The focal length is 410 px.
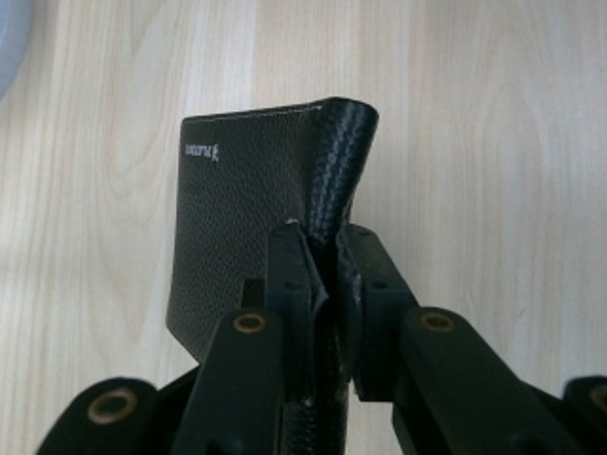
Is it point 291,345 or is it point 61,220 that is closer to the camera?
point 291,345

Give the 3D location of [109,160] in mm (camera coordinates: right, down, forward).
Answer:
(-105, -36, 218)

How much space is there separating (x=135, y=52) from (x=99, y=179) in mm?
74

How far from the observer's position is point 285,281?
0.269 feet

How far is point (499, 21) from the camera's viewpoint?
0.677ft

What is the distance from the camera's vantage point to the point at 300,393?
81 millimetres

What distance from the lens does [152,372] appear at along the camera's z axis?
7.96 inches

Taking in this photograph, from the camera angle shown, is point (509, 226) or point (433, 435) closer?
point (433, 435)

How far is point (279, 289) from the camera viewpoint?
8.0 centimetres

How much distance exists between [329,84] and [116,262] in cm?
14.4

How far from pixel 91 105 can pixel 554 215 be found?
243 millimetres

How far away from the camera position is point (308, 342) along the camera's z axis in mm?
80

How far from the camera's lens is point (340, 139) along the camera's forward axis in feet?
0.307

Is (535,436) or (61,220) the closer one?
(535,436)

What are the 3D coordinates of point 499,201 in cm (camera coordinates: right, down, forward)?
(9.2, -1.2, 19.6)

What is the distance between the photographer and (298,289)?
0.080 metres

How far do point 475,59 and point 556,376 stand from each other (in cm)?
15.2

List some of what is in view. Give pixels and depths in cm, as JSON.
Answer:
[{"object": "black wallet", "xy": [262, 209], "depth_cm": 12.4}, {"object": "table", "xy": [499, 143], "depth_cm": 20.0}]
